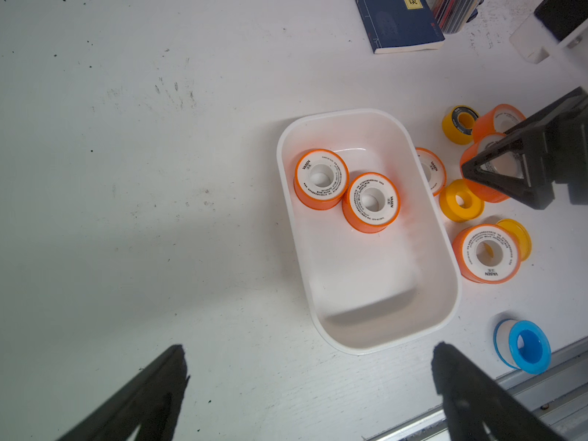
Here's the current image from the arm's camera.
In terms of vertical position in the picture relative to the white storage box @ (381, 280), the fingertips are further down.
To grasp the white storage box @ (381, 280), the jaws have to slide right.
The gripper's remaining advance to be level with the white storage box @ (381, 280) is 18.1 cm.
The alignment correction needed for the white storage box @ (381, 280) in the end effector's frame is 8.0 cm right and 11.8 cm down.
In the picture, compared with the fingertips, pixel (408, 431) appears lower.
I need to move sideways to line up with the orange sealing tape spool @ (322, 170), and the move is 0.6 cm right.
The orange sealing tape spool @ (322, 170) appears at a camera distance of 32.6 cm.
